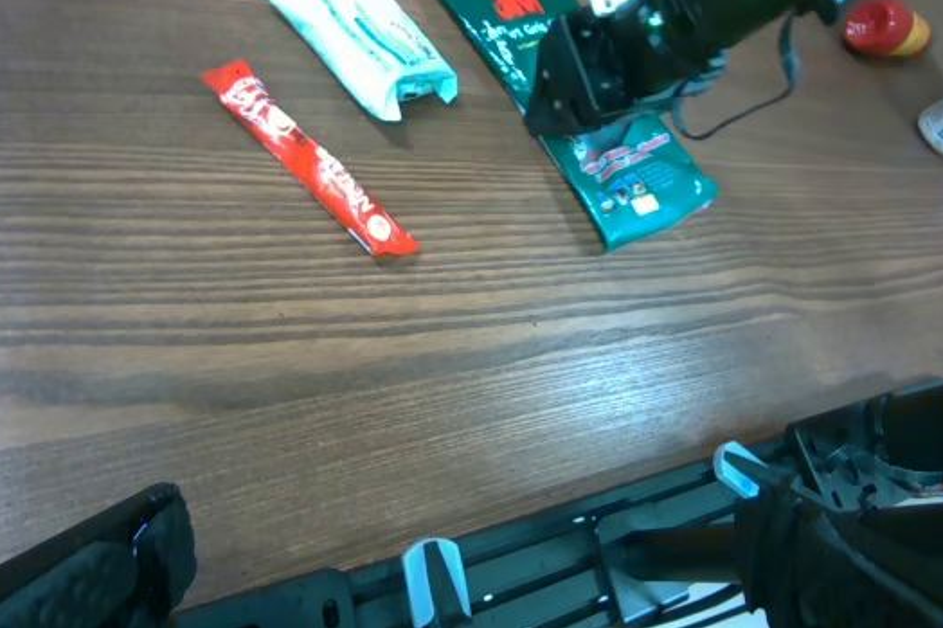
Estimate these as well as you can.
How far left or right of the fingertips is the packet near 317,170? Left 8.8 centimetres.
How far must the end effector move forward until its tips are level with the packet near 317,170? About 26.0 centimetres.
